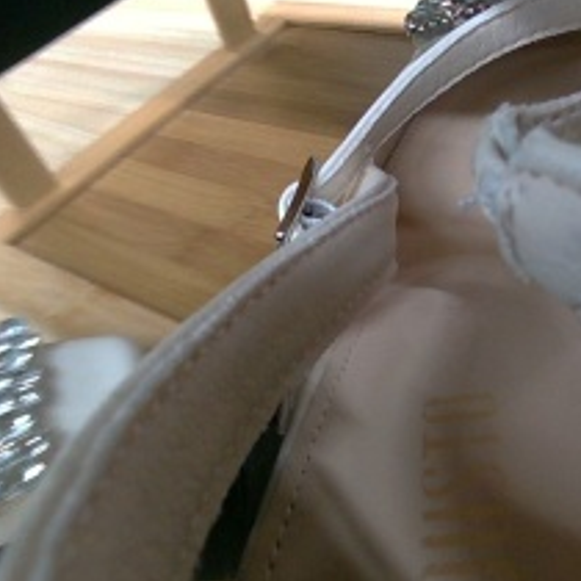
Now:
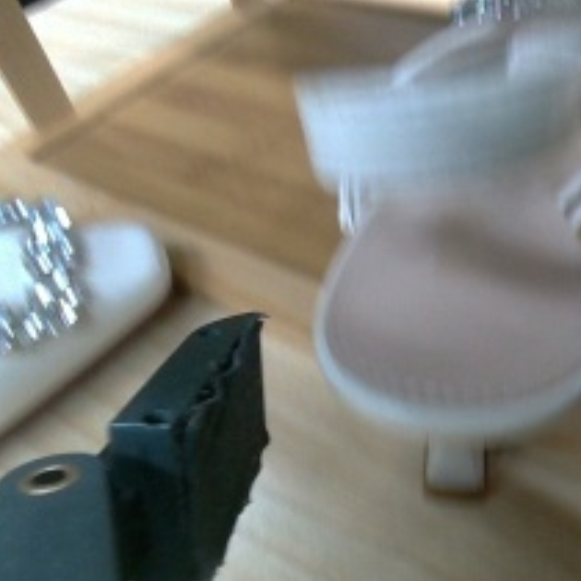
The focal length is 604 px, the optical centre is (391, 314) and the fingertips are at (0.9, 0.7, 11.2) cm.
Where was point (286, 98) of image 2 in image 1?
[282, 147]
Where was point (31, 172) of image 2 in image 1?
[11, 258]
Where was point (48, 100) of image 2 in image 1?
[24, 173]
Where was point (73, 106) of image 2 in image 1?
[54, 175]
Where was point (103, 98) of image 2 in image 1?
[87, 162]
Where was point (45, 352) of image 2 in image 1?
[8, 512]
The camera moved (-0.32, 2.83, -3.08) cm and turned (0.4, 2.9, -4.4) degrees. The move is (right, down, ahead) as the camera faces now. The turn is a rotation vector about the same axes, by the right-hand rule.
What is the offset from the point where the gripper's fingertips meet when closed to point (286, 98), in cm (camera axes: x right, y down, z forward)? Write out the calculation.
Same point in image 1: (282, 147)
Lens distortion: small
Without the rotation = (282, 147) rotated by (-0.4, -2.9, 4.4) degrees = (264, 141)
Parallax in y = 141 - 98 = 43 px
Pixels from centre = 141 - 314 = -173 px
Depth = (focal length · move down - pixels from centre · move ahead) / parallax = (604 · 2.83 - (-173) · (-3.08)) / 43 = (1709.32 - 532.84) / 43 = 1176.48 / 43 = 27.4 cm
Right of the camera = (x - centre x) · depth / focal length = (286 - 391) · 27.4 / 604 = -4.8 cm
Down from the camera = (y - centre y) · depth / focal length = (98 - 314) · 27.4 / 604 = -9.8 cm
Offset = (right, down, depth) - fingertips = (-4.8, -9.8, 27.4) - (0.9, 0.7, 11.2) = (-5.7, -10.5, 16.2) cm
Would closing now pinch that exact spot? no
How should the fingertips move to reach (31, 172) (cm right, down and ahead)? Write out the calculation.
Same point in image 1: (11, 258)
Lens distortion: small
Without the rotation = (11, 258) rotated by (-0.4, -2.9, 4.4) degrees = (-27, 229)
Parallax in x = -27 - 31 = -58 px
Pixels from centre = -27 - 391 = -418 px
Depth = (focal length · move right - pixels from centre · move ahead) / parallax = (604 · (-0.32) - (-418) · (-3.08)) / (-58) = (-193.28 - 1287.44) / (-58) = -1480.72 / (-58) = 25.5 cm
Right of the camera ≈ -15.4 cm
Down from the camera ≈ -6.1 cm
Offset = (right, down, depth) - fingertips = (-15.4, -6.1, 25.5) - (0.9, 0.7, 11.2) = (-16.3, -6.8, 14.3) cm
Would closing now pinch that exact spot? no
